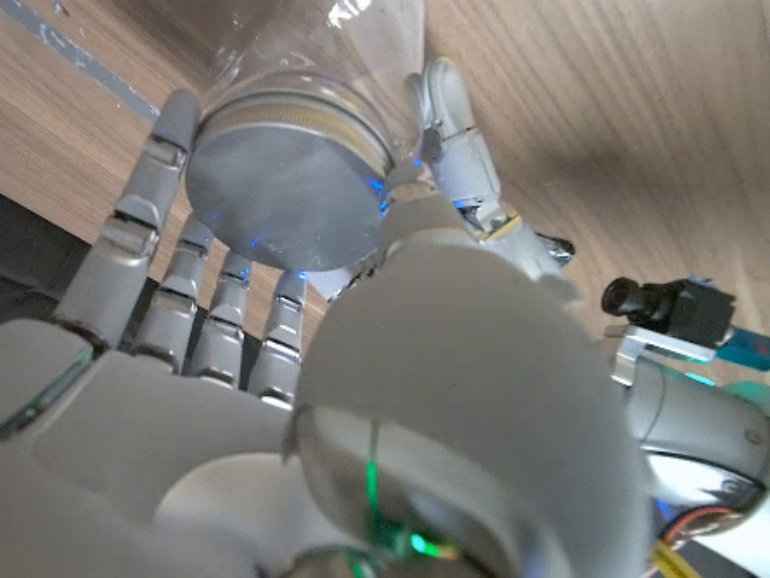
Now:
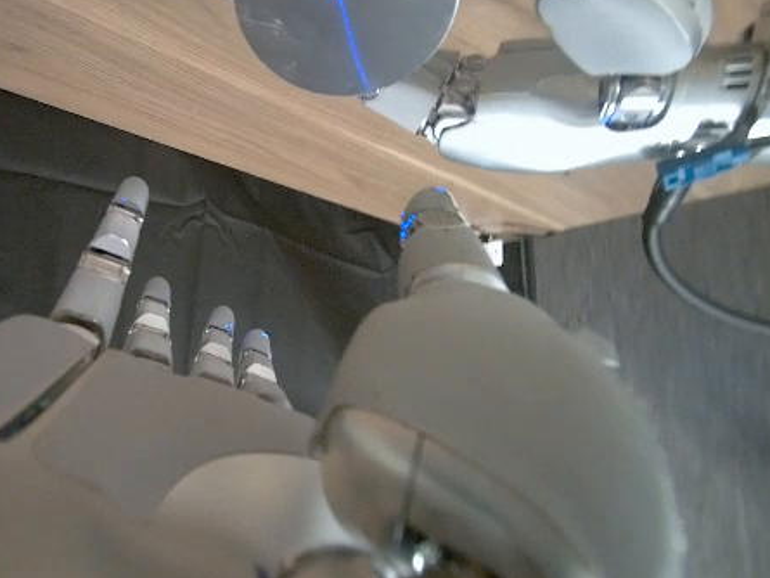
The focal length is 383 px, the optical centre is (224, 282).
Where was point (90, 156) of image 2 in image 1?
[6, 243]
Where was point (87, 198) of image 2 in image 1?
out of view
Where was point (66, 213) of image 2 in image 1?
out of view
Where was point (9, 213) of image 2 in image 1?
out of view
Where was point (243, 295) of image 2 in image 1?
hidden
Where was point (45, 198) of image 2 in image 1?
out of view
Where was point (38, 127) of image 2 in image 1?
out of view
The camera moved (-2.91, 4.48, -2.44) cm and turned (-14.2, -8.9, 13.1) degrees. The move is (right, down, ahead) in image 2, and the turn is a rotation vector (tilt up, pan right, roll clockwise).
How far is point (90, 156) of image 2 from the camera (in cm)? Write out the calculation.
Same point in image 1: (6, 243)
Lens distortion: small, but non-square pixels can throw off triangulation
Estimated depth ≈ 48.7 cm
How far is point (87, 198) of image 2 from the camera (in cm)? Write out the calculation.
Same point in image 1: out of view, so can't triangulate
Estimated depth ≈ 47.9 cm
